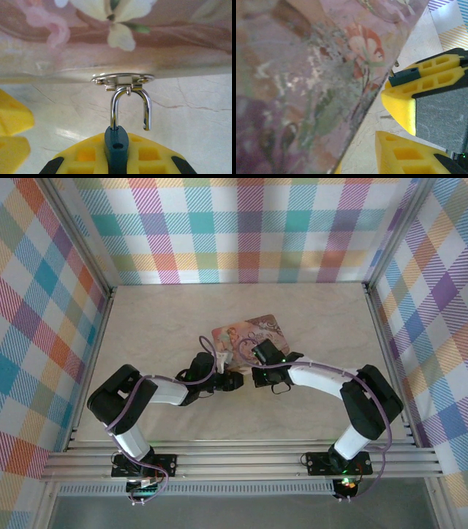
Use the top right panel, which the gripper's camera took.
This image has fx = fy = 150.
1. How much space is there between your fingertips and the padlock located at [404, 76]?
About 5.8 cm straight-line.
